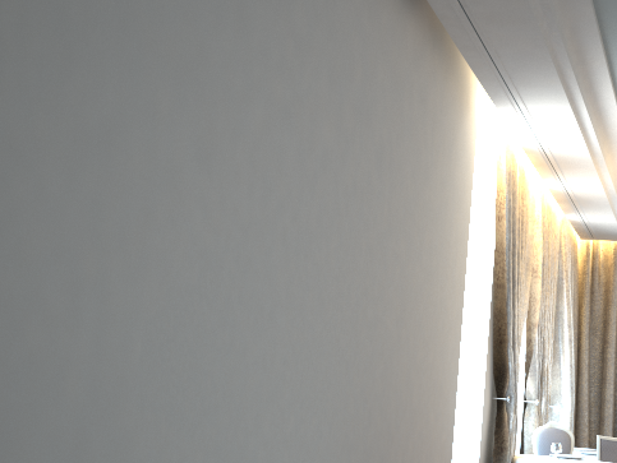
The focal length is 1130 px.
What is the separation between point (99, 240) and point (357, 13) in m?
3.29

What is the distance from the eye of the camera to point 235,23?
5.22 metres

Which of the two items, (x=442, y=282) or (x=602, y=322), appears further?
(x=602, y=322)

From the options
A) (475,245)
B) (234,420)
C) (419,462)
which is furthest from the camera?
(475,245)

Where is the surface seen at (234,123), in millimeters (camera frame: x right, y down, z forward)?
(-339, -498, 5247)

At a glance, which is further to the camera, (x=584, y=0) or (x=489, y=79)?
(x=489, y=79)

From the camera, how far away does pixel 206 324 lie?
5.04 meters

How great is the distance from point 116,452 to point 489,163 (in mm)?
8199

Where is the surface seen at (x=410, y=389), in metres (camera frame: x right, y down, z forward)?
(0.78, 1.21, 8.62)

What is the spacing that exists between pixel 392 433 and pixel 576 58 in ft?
11.2

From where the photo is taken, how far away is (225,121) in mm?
5151

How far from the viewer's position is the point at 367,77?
7197 mm

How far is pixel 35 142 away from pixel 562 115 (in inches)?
291

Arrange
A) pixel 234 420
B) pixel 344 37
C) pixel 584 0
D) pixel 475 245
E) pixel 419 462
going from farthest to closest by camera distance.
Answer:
1. pixel 475 245
2. pixel 419 462
3. pixel 584 0
4. pixel 344 37
5. pixel 234 420

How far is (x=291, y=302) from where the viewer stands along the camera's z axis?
19.9ft

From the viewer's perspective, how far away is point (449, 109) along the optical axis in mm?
9443

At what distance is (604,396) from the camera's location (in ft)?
56.4

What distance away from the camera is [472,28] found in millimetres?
8178

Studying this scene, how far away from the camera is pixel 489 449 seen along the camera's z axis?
1205cm

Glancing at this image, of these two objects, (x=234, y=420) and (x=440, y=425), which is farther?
(x=440, y=425)

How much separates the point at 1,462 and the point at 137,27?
1707mm

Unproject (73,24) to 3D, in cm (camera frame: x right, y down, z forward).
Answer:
(-80, -70, 392)

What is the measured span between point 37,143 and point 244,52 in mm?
1774
